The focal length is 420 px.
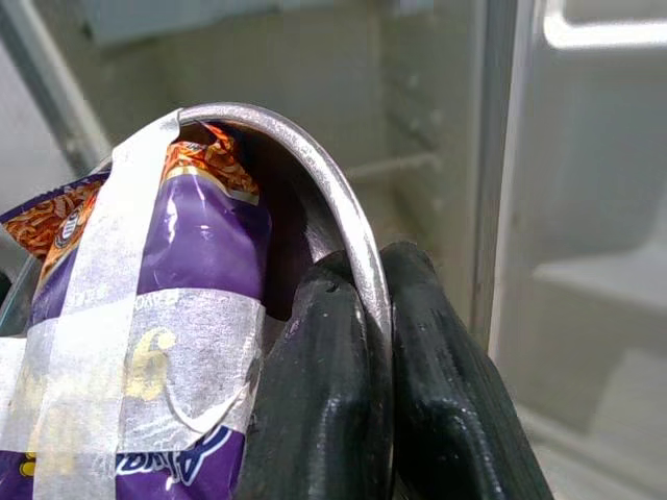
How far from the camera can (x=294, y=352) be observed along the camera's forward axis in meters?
0.065

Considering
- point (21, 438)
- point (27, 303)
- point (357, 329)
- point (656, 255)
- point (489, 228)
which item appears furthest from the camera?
point (489, 228)

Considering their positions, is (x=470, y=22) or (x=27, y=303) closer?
(x=27, y=303)

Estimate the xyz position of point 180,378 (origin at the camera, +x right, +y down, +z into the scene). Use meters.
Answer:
(-0.033, 0.029, 0.090)

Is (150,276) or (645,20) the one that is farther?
(645,20)

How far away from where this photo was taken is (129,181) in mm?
117

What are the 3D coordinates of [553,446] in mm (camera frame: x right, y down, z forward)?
(261, 237, 492)

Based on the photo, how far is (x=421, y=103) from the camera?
0.580 meters

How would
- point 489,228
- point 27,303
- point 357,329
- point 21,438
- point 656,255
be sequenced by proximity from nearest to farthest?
point 357,329 → point 21,438 → point 27,303 → point 656,255 → point 489,228

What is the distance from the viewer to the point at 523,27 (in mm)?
322

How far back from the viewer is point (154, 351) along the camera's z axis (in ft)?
0.304

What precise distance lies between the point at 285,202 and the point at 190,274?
0.037 meters

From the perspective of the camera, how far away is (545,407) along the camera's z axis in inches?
18.22

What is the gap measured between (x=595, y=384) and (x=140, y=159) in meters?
0.454

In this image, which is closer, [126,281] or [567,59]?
[126,281]

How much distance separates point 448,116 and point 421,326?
19.07 inches

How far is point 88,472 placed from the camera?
0.284 ft

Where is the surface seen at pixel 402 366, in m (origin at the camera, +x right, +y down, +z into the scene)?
(0.011, 0.018, 0.064)

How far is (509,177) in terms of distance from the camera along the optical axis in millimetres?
358

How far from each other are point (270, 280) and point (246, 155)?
3.7cm

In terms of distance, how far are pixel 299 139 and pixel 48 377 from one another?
0.273 ft

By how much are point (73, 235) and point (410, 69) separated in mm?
545

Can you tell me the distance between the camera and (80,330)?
101mm
